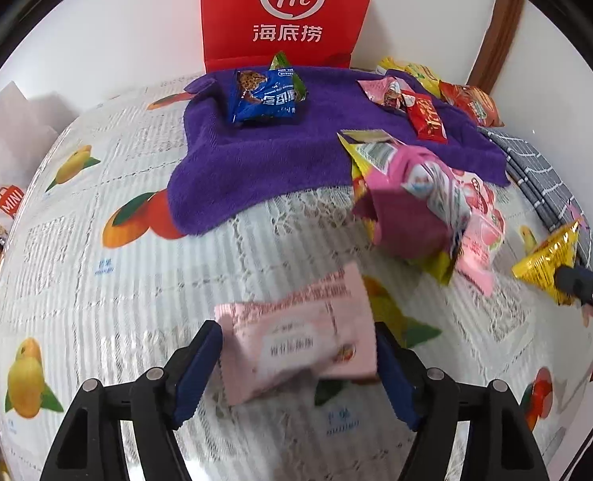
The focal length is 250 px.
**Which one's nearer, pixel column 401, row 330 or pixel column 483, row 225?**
Pixel column 401, row 330

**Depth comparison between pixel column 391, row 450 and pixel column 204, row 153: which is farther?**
Pixel column 204, row 153

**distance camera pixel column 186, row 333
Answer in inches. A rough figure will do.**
~4 inches

